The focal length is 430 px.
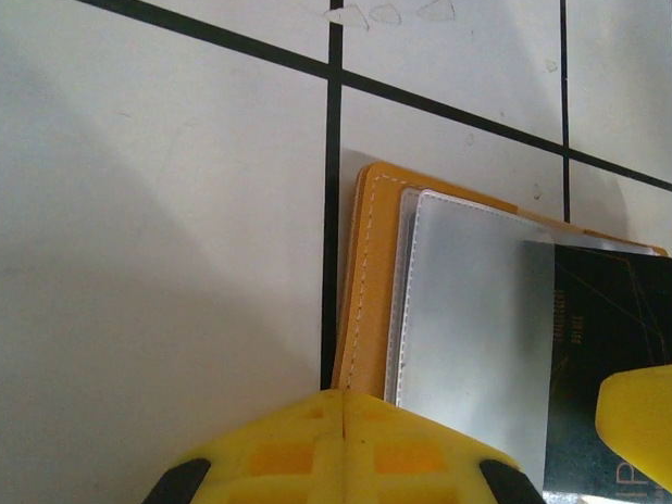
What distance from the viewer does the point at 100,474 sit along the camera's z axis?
72mm

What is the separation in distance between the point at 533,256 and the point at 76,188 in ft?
0.373

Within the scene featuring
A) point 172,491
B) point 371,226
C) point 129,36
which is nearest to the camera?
point 172,491

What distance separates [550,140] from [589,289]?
0.057m

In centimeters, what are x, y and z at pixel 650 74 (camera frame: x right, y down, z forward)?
(14.5, -8.2, 19.9)

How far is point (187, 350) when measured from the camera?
81 millimetres

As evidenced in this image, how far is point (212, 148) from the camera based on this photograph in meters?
0.086

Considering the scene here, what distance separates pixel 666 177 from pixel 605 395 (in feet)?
0.516

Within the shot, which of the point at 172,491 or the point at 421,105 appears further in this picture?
the point at 421,105

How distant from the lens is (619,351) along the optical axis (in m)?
0.121

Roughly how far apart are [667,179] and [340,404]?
0.206 meters

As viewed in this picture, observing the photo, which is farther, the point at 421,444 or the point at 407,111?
the point at 407,111

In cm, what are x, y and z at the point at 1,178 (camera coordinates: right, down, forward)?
(-5.3, -1.2, 6.7)

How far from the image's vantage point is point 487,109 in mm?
134

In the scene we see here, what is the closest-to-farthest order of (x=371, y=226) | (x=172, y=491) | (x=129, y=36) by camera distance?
(x=172, y=491) → (x=129, y=36) → (x=371, y=226)

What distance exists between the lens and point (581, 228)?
15.8 cm

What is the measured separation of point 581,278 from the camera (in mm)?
125

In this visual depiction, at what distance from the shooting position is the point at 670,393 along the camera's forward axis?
0.274 ft

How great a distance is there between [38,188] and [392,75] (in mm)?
85

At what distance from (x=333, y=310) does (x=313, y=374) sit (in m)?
0.015

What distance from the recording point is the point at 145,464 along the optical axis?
0.076 m

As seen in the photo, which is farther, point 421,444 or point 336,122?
point 336,122

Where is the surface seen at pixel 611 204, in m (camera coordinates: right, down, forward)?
(0.111, -0.019, 0.173)
